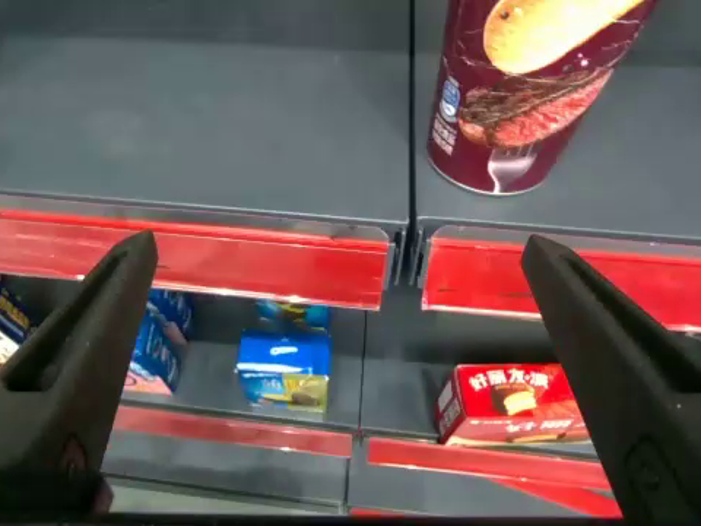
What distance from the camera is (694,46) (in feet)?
0.979

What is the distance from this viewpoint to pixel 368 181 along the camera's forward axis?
240mm

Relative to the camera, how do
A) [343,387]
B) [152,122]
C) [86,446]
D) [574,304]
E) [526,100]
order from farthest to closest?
[343,387]
[152,122]
[526,100]
[574,304]
[86,446]

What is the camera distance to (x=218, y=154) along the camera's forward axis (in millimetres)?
252

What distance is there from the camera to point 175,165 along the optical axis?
9.74 inches

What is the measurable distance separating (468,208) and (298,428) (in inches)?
15.57

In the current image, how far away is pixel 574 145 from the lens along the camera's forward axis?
25.4 cm

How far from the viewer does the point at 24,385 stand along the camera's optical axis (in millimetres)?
74

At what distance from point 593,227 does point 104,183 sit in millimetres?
243

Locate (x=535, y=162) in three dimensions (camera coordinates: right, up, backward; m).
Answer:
(0.082, 0.045, -0.219)

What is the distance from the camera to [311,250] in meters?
0.226

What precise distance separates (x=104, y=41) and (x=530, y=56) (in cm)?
27.2

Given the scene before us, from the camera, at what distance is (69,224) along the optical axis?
0.745ft

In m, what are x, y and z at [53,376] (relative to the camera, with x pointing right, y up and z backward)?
(-0.051, -0.019, -0.077)

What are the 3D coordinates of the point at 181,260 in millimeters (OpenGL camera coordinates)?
(-85, 1, -234)

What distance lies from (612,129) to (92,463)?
27.7cm

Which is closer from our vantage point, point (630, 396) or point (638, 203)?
point (630, 396)

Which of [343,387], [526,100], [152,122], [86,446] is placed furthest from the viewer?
[343,387]

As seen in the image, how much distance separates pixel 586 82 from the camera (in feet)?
0.612

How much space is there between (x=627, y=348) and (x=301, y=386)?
41.4 centimetres

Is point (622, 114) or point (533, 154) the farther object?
point (622, 114)

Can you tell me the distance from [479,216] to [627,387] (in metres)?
0.147

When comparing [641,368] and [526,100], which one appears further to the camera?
[526,100]
